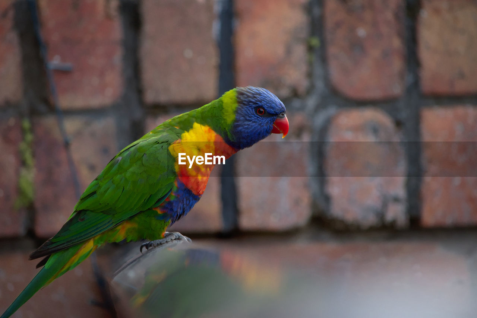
<question>How far off is the red brick located at x=58, y=168 from the point at x=451, y=99? Roughly is fine.</question>
<answer>About 0.37 m, straight-line.</answer>
<question>Is the red brick located at x=58, y=168 in excess of 1 m from the lens?</question>
<answer>No.</answer>
<question>Where along the depth axis is the point at x=240, y=60, counting from the camera? Roughly is fine.</question>
<answer>Close to 0.49 m.</answer>
